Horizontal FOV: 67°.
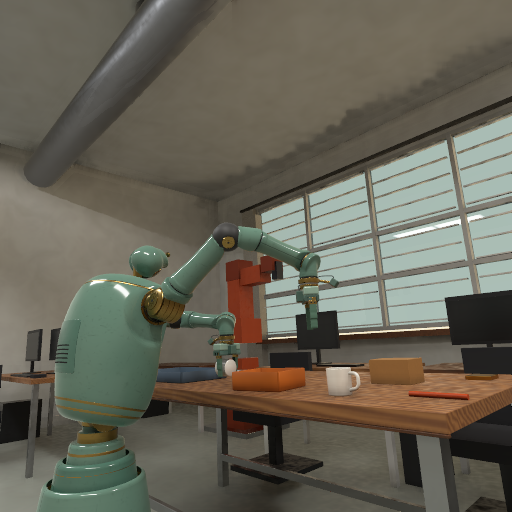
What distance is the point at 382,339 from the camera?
4.947m

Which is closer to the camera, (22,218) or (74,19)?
(74,19)

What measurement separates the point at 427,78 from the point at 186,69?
274.0cm

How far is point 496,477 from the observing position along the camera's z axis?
2538 mm

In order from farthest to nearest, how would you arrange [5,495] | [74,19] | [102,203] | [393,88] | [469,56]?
[102,203] → [393,88] → [469,56] → [74,19] → [5,495]

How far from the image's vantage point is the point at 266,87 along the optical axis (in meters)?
4.459

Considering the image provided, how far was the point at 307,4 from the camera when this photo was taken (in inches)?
133.40

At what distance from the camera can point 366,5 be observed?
3428 millimetres

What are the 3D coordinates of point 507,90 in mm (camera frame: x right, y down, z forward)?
(2766, -1820, 4234)

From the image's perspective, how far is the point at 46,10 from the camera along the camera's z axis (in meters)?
3.321

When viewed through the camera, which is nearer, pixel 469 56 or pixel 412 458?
pixel 412 458

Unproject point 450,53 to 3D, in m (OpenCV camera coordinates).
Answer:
(2.052, -2.137, 4.063)

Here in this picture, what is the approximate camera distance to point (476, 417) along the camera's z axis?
974mm

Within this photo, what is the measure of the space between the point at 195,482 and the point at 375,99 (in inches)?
178.11

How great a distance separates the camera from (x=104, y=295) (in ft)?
4.131

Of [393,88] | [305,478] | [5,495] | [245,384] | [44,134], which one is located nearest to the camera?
[245,384]

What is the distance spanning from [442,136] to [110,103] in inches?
149.38

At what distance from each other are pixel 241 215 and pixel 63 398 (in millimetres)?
6243

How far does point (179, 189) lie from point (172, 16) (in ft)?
14.753

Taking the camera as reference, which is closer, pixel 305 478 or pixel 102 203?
pixel 305 478

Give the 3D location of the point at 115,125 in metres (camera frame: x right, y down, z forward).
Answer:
(-1.847, -1.716, 5.062)

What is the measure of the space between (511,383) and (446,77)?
4.220 m

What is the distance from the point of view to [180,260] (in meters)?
7.016
